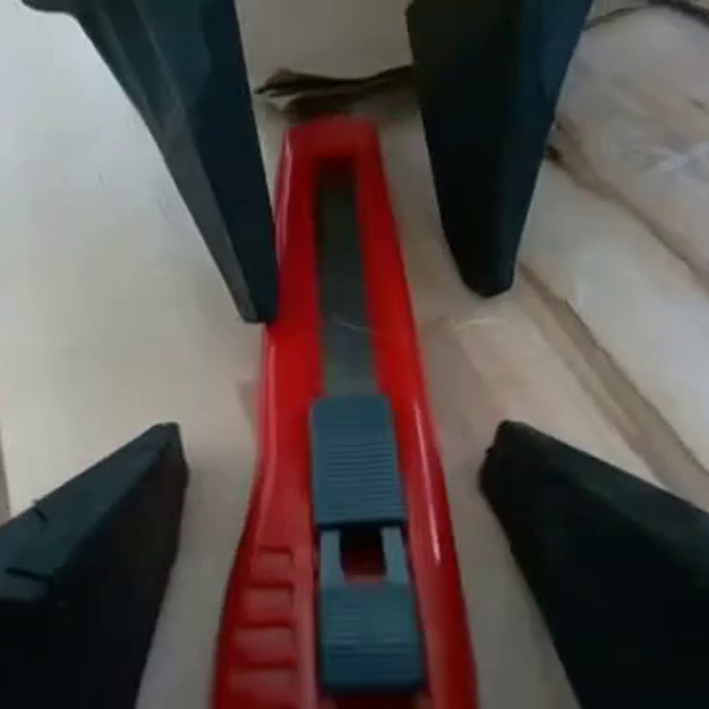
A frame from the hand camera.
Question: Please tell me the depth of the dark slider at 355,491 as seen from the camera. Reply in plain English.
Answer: About 3.6 inches from the camera.

